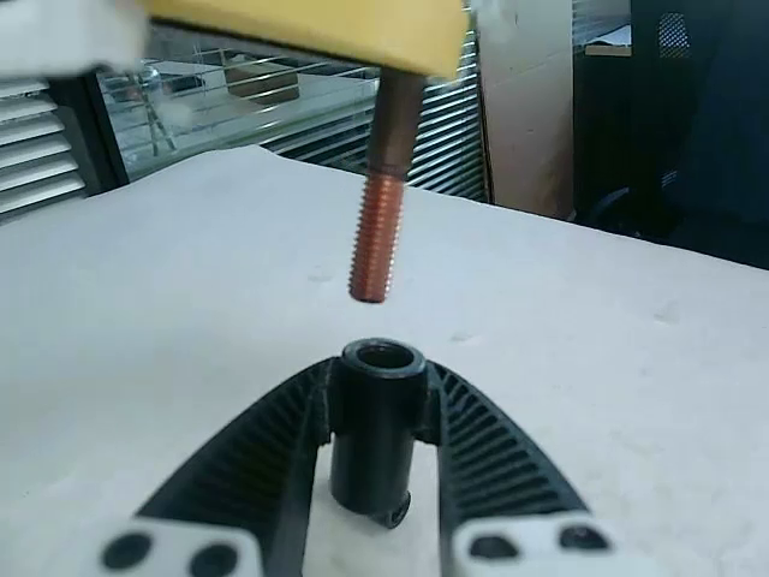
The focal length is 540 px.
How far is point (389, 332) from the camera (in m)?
0.361
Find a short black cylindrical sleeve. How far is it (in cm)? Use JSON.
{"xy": [375, 462], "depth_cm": 13.4}
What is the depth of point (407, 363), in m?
0.138
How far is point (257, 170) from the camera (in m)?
0.686
